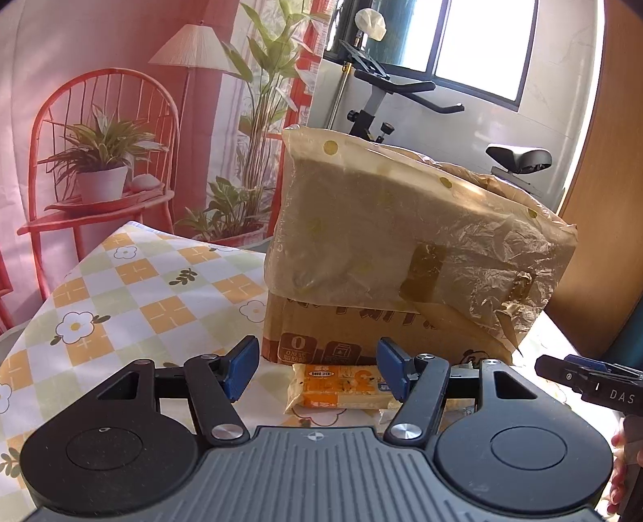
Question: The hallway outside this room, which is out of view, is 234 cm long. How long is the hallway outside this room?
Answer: The hallway is 234 cm long.

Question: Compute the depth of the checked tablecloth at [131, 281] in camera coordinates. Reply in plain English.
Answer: 36.2cm or so.

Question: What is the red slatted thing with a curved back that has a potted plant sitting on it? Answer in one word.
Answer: Chair

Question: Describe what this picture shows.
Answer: A black gripper with blue tips faces a cardboard box partly covered in plastic and a small orange packet on a patterned cloth, with an exercise bike by a window behind them.

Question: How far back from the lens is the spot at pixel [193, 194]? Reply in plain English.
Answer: Around 82.3cm.

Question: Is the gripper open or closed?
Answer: It is open.

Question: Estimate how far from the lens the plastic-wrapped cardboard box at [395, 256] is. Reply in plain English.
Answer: Roughly 23.4cm.

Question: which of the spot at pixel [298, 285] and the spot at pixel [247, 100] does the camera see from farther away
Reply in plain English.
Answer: The spot at pixel [247, 100] is deeper.

